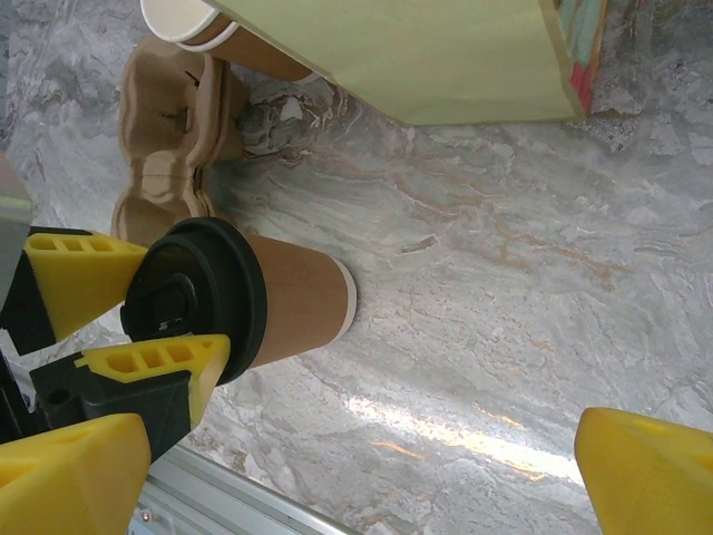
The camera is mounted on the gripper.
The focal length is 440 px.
- What is the Euclidean distance from the gripper fingertips to the takeout coffee at pixel 284,294? (Unit: mm) Just the number.
= 138
